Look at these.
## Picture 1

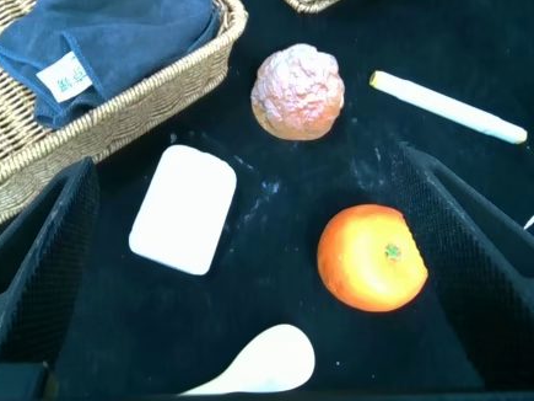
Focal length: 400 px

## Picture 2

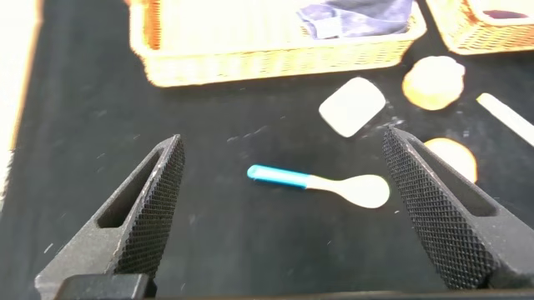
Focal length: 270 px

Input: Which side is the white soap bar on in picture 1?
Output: left
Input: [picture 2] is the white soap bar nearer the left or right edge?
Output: right
